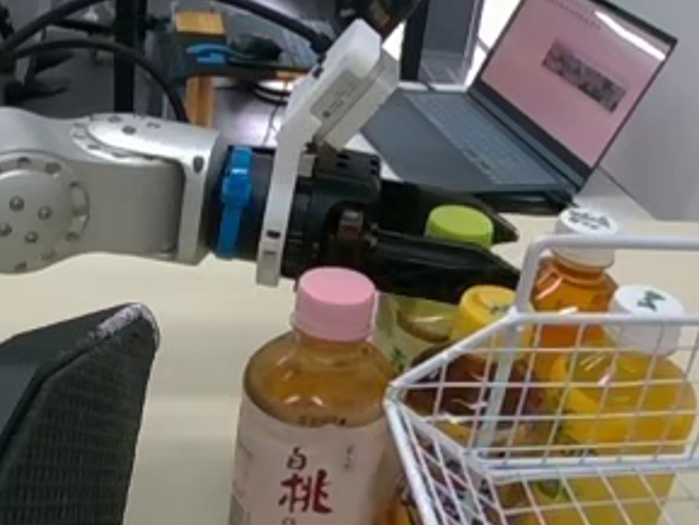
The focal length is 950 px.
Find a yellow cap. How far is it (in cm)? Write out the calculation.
Location: (477, 301)
Edge pixels: (453, 326), (503, 289)
Apparent size = sqrt((503 - 453)**2 + (326 - 289)**2) = 62 px
Real size ~ 2.8 cm
Distance = focal length * real size / apparent size = 950 * 2.8 / 62 = 42.9 cm
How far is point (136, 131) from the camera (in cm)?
40.7
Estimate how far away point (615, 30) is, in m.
1.166
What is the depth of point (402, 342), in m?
0.438
